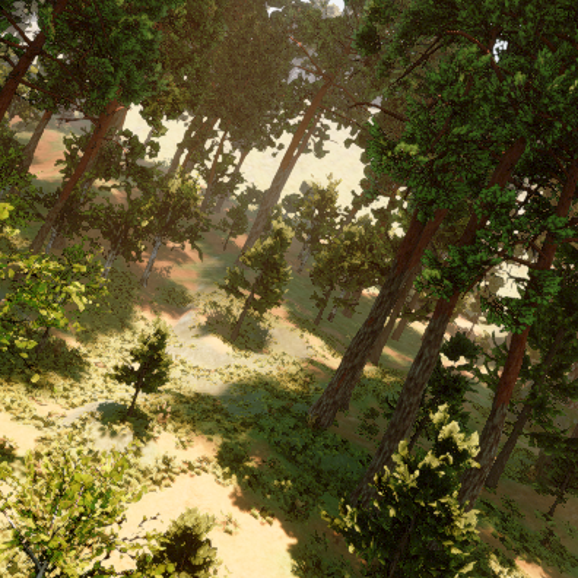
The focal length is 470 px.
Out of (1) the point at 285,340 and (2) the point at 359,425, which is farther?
(1) the point at 285,340

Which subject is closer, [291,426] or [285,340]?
[291,426]

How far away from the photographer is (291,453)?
62.7 ft

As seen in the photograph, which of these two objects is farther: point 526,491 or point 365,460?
point 526,491

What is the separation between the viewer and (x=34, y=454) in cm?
1425

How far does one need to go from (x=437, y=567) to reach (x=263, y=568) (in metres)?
4.81

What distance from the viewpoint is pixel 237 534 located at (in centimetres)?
1478

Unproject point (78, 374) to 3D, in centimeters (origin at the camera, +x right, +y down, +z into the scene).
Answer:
(-967, 376, 2161)

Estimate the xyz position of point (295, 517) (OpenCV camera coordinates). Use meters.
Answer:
(0.15, 7.22, 16.29)

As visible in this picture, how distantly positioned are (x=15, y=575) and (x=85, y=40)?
2000 centimetres

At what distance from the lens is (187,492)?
610 inches

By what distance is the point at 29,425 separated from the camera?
15554mm

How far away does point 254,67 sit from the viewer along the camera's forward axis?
47219 millimetres

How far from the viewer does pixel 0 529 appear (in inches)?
473

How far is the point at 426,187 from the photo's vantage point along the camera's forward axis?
53.7 ft

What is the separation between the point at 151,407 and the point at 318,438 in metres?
6.91

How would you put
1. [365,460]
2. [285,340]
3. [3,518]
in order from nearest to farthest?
[3,518] → [365,460] → [285,340]

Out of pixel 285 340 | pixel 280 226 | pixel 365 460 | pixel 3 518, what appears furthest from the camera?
pixel 285 340

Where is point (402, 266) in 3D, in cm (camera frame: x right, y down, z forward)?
(449, -102, 1898)

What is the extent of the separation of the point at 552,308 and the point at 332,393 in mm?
10317

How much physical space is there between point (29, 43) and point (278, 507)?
18865 millimetres

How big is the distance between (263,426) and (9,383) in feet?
32.2

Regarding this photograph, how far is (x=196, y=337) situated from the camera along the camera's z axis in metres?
30.6
